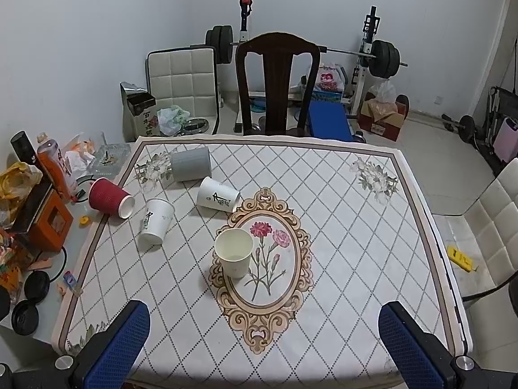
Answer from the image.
Input: Subtracting the camera distance of the plain paper cup @ (234, 252) from that of the dark wooden chair @ (277, 85), is the result negative or positive?
Output: Positive
Input: If this photo were mirrored horizontally, would the grey cup @ (190, 164) appear to the left or right of the dark wooden chair @ (277, 85)?
Output: Right
Input: Reading the image from right to left, which do you come to first, the white printed cup @ (217, 195) or the red ribbed cup @ (111, 197)?
Output: The white printed cup
Input: Tapping the red ribbed cup @ (111, 197) on its right side as the camera sees it: will that move the red ribbed cup @ (111, 197) away from the grey cup @ (190, 164)?
Output: Yes
